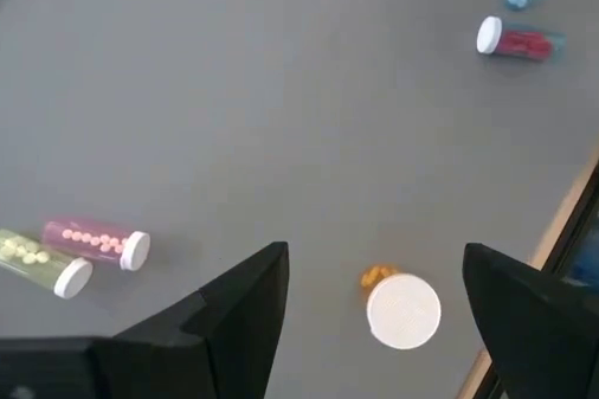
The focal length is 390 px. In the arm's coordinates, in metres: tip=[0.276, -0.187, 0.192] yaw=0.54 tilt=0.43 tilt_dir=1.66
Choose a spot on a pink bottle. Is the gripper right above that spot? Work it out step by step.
Pink bottle: pixel (91, 239)
Where the gripper would land: (310, 224)
Offset right in the image ≈ -0.154 m
Offset up in the image ≈ -0.009 m
Image right, in the arm's axes = (cos(yaw), sin(yaw)) = (cos(0.54), sin(0.54)) = (0.858, 0.514)
Image up, in the arm's axes = (-sin(yaw), cos(yaw)) = (-0.514, 0.858)
Move = offset right · image right + offset up · image up = -0.154 · (0.858, 0.514) + (-0.009) · (-0.514, 0.858) = (-0.128, -0.087) m
Goal = tip + move = (0.276, -0.187) + (-0.128, -0.087) = (0.148, -0.274) m
Distance to move = √((-0.128)² + (-0.087)²) = 0.155 m
Lined up (within 0.02 m)? 0.155 ≥ 0.02, so no
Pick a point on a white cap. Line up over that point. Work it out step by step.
White cap: pixel (404, 311)
Where the gripper would land: (310, 224)
Offset right in the image ≈ 0.050 m
Offset up in the image ≈ -0.050 m
Image right, in the arm's axes = (cos(yaw), sin(yaw)) = (cos(0.54), sin(0.54)) = (0.858, 0.514)
Image up, in the arm's axes = (-sin(yaw), cos(yaw)) = (-0.514, 0.858)
Move = offset right · image right + offset up · image up = 0.050 · (0.858, 0.514) + (-0.050) · (-0.514, 0.858) = (0.069, -0.017) m
Goal = tip + move = (0.276, -0.187) + (0.069, -0.017) = (0.345, -0.204) m
Distance to move = √(0.069² + (-0.017)²) = 0.071 m
Lined up already (within 0.02 m)? 0.071 ≥ 0.02, so no
